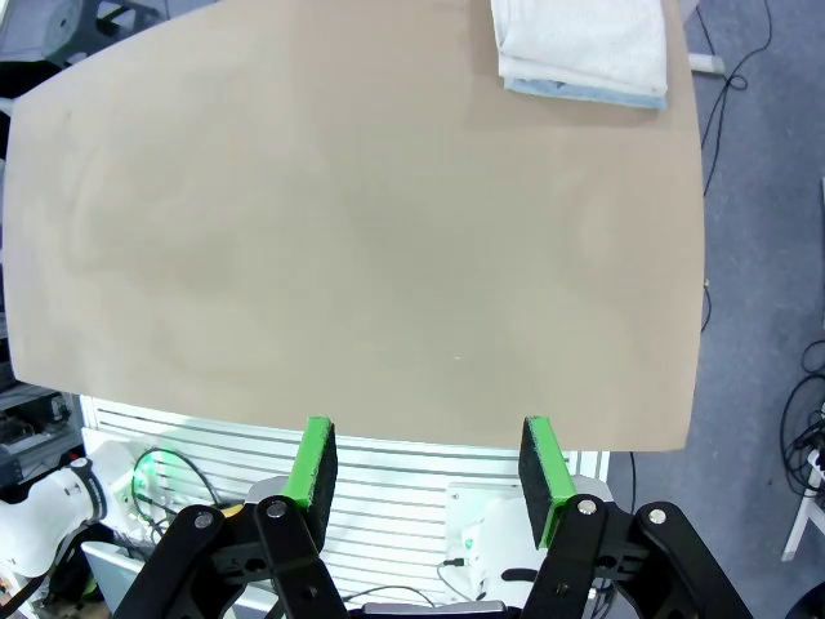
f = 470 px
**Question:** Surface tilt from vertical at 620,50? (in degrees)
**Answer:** 84 degrees

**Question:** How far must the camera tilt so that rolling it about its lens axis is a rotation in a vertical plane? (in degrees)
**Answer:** 76 degrees

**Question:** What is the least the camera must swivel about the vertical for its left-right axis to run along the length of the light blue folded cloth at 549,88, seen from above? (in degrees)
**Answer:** 5 degrees

